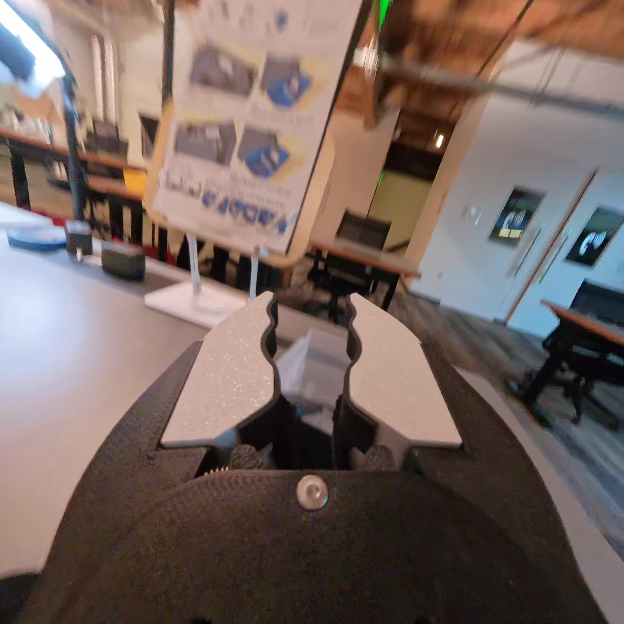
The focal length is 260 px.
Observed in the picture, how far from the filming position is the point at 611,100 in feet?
10.667

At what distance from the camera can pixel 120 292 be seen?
52.0 cm

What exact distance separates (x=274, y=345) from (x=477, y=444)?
72 millimetres

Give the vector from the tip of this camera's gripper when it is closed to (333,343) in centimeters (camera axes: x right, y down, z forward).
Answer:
(3.0, 5.1, 21.4)

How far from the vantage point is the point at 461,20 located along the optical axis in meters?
2.887

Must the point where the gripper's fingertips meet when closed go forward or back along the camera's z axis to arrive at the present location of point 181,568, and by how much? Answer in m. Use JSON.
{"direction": "back", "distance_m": 0.104}

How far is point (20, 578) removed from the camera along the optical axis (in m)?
0.152

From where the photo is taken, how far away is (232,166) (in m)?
0.465

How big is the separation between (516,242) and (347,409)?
16.899ft

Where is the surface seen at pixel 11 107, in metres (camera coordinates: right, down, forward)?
(-2.522, -1.720, 2.198)

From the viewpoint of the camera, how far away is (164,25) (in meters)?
1.224

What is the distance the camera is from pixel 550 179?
145.57 inches

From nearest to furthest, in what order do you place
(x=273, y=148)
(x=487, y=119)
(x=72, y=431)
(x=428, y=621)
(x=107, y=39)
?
(x=428, y=621) < (x=72, y=431) < (x=273, y=148) < (x=487, y=119) < (x=107, y=39)

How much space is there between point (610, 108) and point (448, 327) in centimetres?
316.6

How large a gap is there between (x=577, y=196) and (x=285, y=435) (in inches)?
211.82

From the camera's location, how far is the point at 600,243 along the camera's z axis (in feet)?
12.376

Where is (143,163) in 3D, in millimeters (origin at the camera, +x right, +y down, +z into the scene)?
(-2308, -2036, 3593)

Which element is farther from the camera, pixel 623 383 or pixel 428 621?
pixel 623 383

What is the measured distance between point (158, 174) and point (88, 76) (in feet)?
20.589

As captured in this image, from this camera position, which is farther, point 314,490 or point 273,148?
point 273,148

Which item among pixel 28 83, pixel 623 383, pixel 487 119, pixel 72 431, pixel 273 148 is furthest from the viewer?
pixel 487 119

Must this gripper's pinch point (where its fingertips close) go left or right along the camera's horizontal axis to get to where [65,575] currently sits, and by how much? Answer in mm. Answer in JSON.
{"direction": "left", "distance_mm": 40}

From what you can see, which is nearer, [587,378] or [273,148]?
[273,148]

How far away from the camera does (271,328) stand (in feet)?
0.335

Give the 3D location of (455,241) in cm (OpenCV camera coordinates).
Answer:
(231.5, -113.5, 422.4)

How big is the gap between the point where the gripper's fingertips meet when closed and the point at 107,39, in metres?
6.681

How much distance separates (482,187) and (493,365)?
2.841 metres
